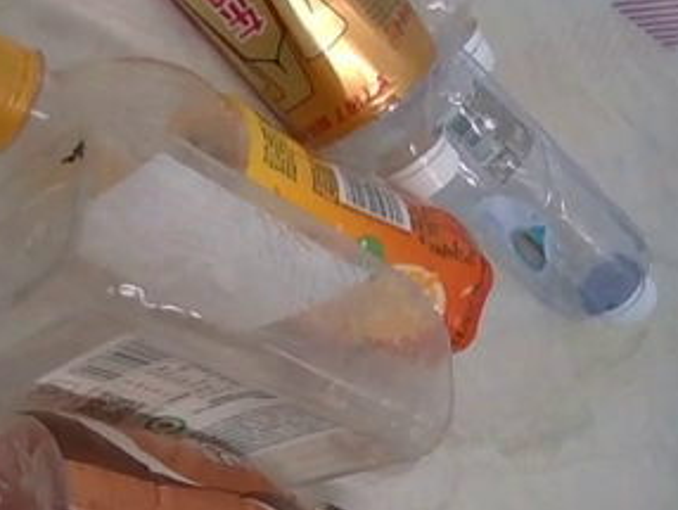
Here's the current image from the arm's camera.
Please give distance of pixel (214, 508) from pixel (643, 41). Give it in mm. A rough figure will do.

580 mm

Camera distance of pixel (612, 167) (mm)? A rough figure will do.

618 mm

how about pixel (520, 347), is it farther than 1000 mm from the camera

No

370 mm — is pixel (643, 41) closer than that to the camera?

No

how much further is pixel (650, 243) than pixel (366, 366) from the cam
Give it in mm. A rough figure will do.

361 mm

How far is pixel (612, 167) located from pixel (650, 243) (mm)? A rough figure will do.

54 mm

How far apart, point to point, are pixel (520, 347) and pixel (231, 368) (mm)? A rough figure will do.

271 mm

